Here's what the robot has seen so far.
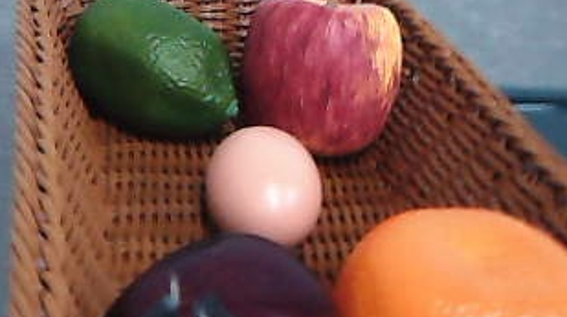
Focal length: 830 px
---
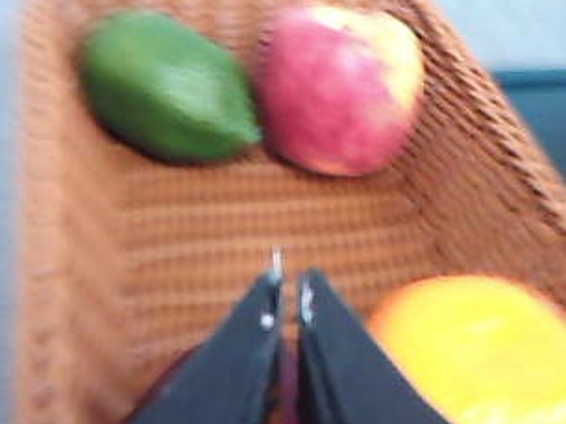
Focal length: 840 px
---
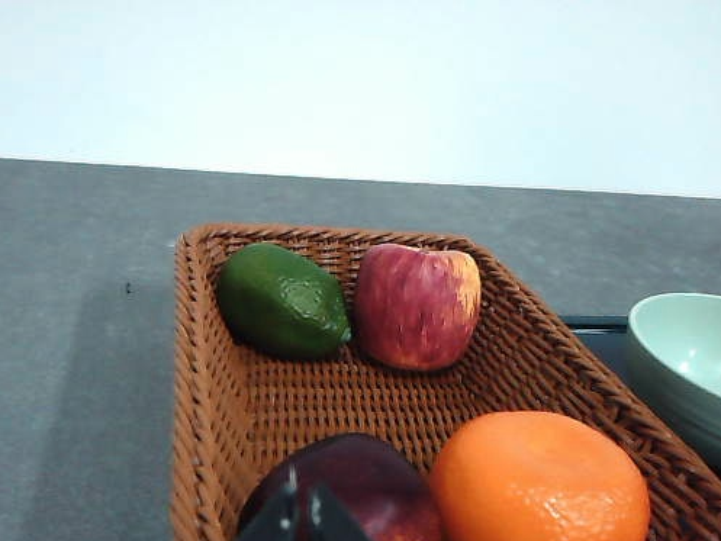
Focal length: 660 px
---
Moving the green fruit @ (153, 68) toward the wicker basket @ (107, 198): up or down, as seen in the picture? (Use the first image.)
down
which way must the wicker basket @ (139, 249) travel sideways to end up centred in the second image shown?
right
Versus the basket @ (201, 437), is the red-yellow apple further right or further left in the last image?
right
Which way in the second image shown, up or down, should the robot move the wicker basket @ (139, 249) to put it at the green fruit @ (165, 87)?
up
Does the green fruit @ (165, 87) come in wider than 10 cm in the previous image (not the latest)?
No.
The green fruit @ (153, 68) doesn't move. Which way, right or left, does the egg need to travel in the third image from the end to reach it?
left
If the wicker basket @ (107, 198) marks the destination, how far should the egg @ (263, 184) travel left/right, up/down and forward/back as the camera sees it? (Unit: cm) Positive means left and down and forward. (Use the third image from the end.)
(5.9, 0.9, 4.0)
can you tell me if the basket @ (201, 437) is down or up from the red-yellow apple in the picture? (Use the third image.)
down
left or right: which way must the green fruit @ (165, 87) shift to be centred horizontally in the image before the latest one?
right
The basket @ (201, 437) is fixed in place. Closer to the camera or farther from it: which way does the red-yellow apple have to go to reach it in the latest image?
closer
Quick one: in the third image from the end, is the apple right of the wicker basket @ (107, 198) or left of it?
right
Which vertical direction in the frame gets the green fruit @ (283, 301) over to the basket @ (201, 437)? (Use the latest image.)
down
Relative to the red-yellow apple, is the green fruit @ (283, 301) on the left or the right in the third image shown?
left
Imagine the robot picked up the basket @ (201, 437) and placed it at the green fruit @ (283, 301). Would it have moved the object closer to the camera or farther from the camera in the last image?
farther
